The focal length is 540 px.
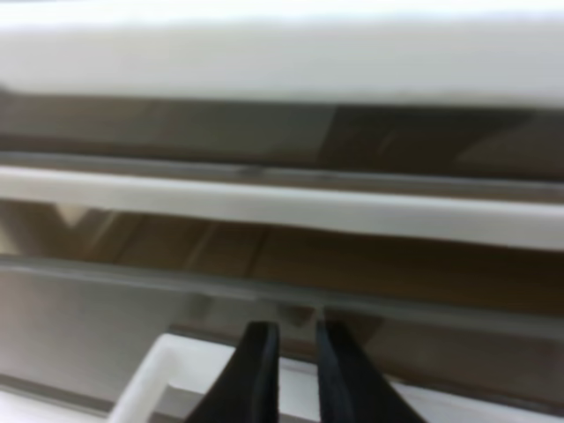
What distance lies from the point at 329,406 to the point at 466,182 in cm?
5.5

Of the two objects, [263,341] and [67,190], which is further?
[67,190]

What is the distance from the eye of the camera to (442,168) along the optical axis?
118mm

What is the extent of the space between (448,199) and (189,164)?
64 mm

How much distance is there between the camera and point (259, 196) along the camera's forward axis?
0.126 meters

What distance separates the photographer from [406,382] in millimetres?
136

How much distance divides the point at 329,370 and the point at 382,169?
1.85 inches

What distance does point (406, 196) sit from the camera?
0.115 meters

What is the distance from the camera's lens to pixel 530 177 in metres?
0.113

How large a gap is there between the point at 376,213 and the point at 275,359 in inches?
1.54

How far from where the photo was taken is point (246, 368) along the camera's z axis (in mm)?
94

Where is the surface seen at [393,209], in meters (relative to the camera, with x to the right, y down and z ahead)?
(0.024, -0.001, 0.118)

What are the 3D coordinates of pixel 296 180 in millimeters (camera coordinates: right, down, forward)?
(3, -8, 124)

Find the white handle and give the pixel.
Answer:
(167,366)

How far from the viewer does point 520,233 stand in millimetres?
113

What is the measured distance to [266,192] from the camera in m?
0.125
